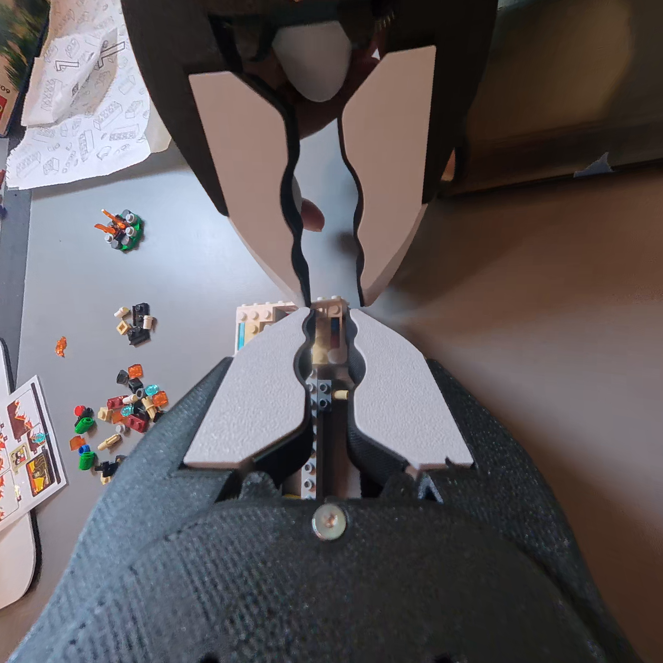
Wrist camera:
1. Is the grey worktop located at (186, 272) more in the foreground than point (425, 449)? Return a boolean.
False
